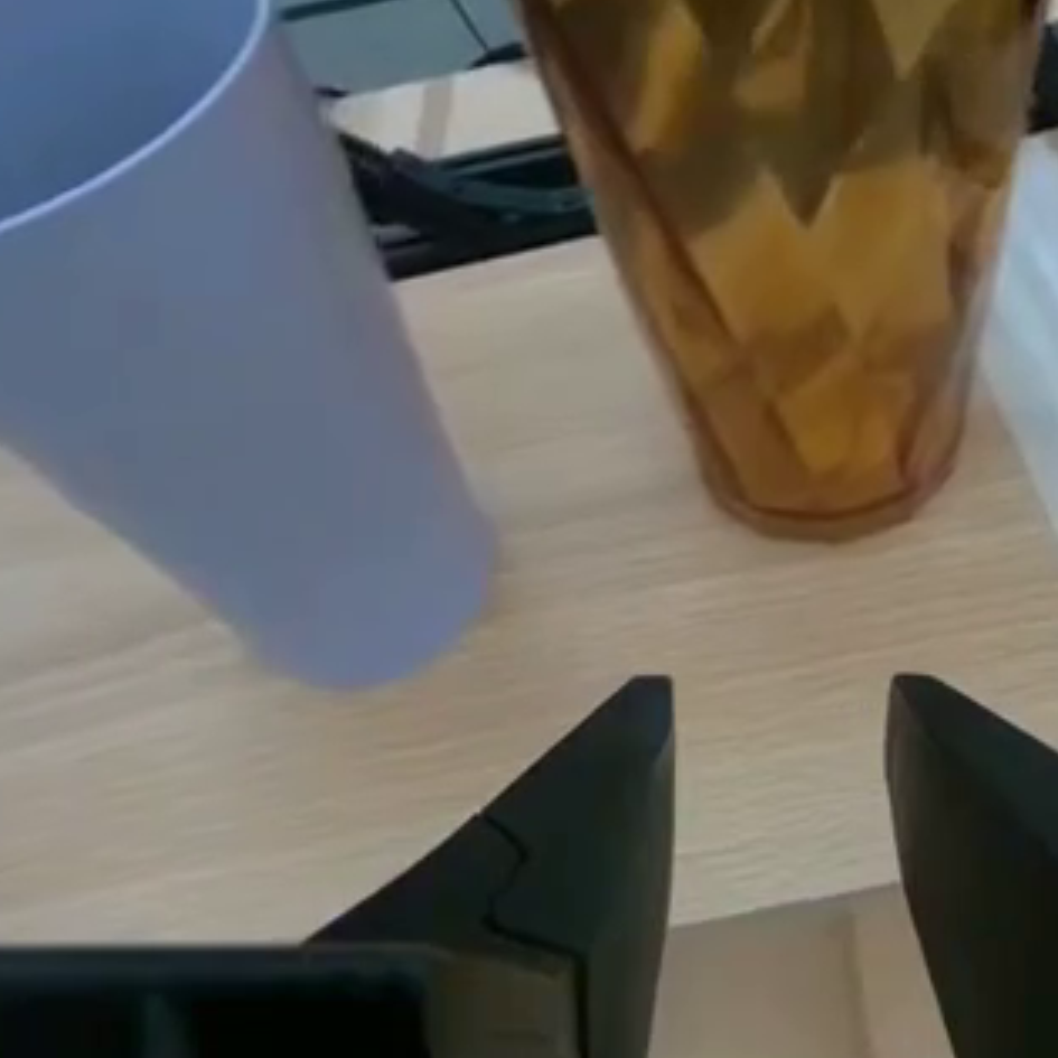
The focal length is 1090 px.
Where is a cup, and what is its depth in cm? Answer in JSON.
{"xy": [146, 307], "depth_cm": 14.9}
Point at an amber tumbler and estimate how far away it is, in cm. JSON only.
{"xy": [787, 58], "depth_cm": 14.7}
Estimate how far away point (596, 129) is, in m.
0.169
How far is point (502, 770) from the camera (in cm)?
22.3
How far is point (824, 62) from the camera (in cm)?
14.8
